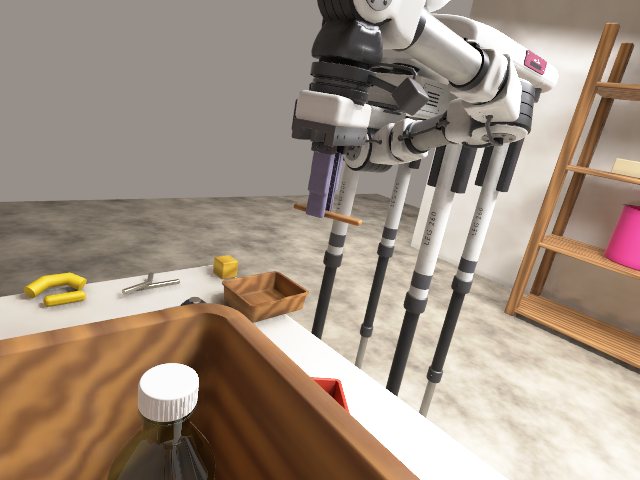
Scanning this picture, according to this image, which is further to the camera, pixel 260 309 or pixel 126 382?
pixel 260 309

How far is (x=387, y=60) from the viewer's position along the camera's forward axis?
941 millimetres

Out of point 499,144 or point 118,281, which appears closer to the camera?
point 499,144

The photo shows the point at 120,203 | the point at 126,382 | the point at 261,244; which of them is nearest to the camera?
the point at 126,382

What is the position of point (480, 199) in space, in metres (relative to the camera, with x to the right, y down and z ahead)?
(0.466, -0.118, 1.162)

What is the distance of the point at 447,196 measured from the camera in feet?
3.139

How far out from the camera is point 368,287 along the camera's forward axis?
3.021 m

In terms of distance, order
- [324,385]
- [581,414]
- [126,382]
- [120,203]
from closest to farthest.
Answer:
[126,382]
[324,385]
[581,414]
[120,203]

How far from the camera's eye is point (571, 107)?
308.6 cm

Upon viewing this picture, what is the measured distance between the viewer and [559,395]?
2.105 meters

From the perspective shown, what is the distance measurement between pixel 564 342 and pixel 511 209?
123.0cm

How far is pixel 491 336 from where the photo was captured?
2608 millimetres

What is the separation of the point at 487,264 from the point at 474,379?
179.9cm

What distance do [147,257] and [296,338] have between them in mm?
2373

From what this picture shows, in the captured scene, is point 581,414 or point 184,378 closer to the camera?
point 184,378

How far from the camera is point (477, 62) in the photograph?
0.504 meters

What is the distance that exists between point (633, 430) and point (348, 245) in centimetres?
249.0

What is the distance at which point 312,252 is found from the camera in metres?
3.544

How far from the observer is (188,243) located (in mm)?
3240

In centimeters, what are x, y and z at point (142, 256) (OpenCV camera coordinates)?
(-126.7, 11.8, 285.3)

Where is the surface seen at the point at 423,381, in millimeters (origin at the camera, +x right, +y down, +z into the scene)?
(522, 714, 2016)

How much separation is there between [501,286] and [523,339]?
38.32 inches

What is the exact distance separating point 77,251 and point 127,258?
0.334 metres
